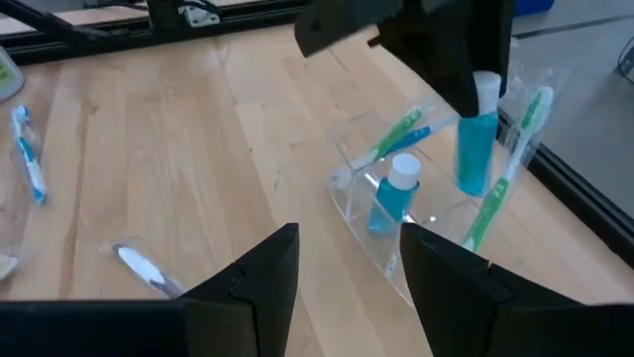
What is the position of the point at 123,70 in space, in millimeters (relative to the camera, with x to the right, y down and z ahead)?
(-302, -168, 492)

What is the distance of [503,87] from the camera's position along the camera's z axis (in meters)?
0.21

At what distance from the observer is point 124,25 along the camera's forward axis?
0.54 meters

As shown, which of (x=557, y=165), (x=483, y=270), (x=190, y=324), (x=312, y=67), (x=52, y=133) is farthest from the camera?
(x=312, y=67)

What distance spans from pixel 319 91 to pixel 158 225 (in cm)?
27.9

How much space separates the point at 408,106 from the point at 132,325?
1.489 ft

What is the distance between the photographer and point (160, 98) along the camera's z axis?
0.45 metres

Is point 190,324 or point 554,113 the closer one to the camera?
point 190,324

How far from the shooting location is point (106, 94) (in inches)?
17.85

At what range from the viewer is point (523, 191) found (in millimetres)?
353

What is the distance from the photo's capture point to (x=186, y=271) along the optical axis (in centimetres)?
29.0

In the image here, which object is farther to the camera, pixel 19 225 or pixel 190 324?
pixel 19 225

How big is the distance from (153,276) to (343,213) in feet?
0.61

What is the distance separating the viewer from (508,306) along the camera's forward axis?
55mm

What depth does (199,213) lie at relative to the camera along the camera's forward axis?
32.9cm

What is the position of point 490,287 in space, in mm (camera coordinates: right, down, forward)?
(34, 21, 63)

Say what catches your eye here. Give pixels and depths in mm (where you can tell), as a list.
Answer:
- toothbrushing station [369,202]
- white cap [404,170]: 249 mm

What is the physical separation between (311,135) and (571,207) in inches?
11.70
